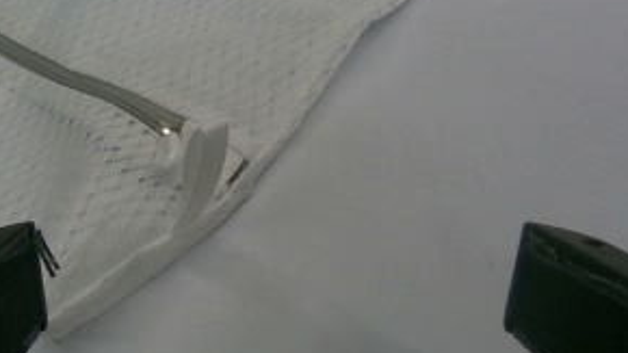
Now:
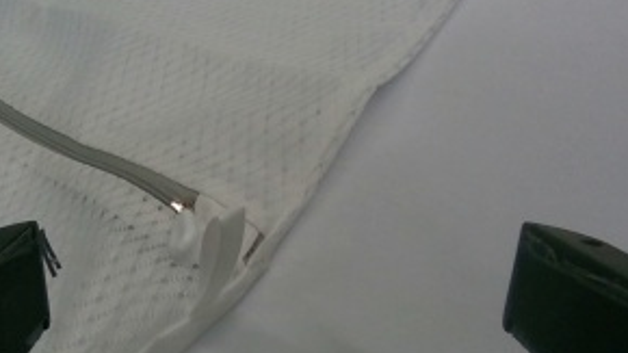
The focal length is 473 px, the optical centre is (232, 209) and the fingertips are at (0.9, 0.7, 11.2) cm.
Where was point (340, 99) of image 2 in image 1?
[332, 33]
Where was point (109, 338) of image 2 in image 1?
[90, 249]
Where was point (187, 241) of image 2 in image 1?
[171, 163]
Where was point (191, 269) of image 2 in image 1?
[174, 189]
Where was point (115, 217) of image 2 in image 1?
[101, 138]
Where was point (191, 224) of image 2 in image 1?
[176, 147]
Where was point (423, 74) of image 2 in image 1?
[419, 12]
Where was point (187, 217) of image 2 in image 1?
[173, 141]
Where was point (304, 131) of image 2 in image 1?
[294, 62]
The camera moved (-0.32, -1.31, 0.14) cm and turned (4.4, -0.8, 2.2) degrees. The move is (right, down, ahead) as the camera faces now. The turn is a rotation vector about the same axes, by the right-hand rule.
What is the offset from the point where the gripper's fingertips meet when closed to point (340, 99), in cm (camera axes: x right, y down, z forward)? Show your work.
In image 1: (332, 33)
Lens distortion: small
Corrected for the turn = (332, 33) rotated by (-4.4, 0.8, -2.2) degrees = (330, 69)
Disparity in y = 69 − 99 = -30 px
Pixels from centre = 69 − 209 = -140 px
Depth = (focal length × move down − pixels from centre × move ahead) ÷ disparity = (473 × (-1.31) − (-140) × 0.14) ÷ (-30) = (-619.63 − (-19.6)) ÷ (-30) = -600.03 ÷ (-30) = 20.0 cm
Right of the camera = (x − centre x) × depth ÷ focal length = (340 − 232) × 20.0 ÷ 473 = 4.6 cm
Down from the camera = (y − centre y) × depth ÷ focal length = (99 − 209) × 20.0 ÷ 473 = -4.7 cm
From the fingertips = (right, down, depth) − fingertips = (4.6, -4.7, 20.0) − (0.9, 0.7, 11.2) = (3.7, -5.4, 8.8) cm
Would closing now pinch that exact spot? no
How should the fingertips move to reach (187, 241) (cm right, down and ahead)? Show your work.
In image 1: (171, 163)
Lens distortion: small
Corrected for the turn = (171, 163) rotated by (-4.4, 0.8, -2.2) degrees = (177, 202)
Disparity in y = 202 − 241 = -39 px
Pixels from centre = 202 − 209 = -7 px
Depth = (focal length × move down − pixels from centre × move ahead) ÷ disparity = (473 × (-1.31) − (-7) × 0.14) ÷ (-39) = (-619.63 − (-0.98)) ÷ (-39) = -618.65 ÷ (-39) = 15.9 cm
Right of the camera = (x − centre x) × depth ÷ focal length = (187 − 232) × 15.9 ÷ 473 = -1.5 cm
Down from the camera = (y − centre y) × depth ÷ focal length = (241 − 209) × 15.9 ÷ 473 = 1.1 cm
From the fingertips = (right, down, depth) − fingertips = (-1.5, 1.1, 15.9) − (0.9, 0.7, 11.2) = (-2.4, 0.4, 4.7) cm
Would closing now pinch that exact spot? no
